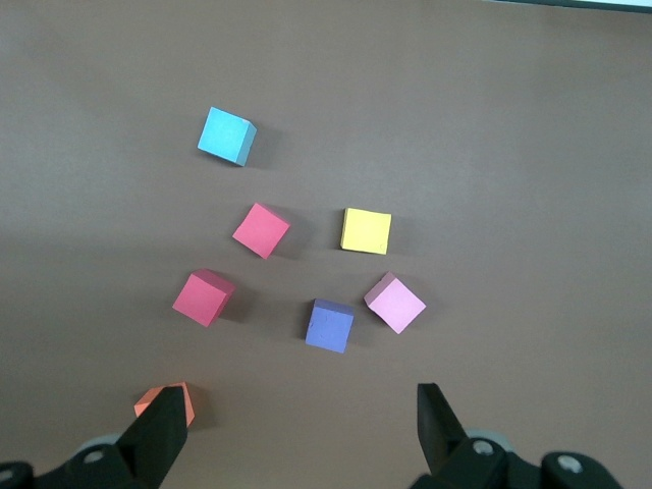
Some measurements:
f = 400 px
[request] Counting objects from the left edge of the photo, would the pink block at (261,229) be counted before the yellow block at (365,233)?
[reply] Yes.
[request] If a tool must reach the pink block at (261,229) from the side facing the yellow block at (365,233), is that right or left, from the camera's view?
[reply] Right.
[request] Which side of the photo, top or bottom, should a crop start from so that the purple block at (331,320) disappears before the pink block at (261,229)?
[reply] Bottom.
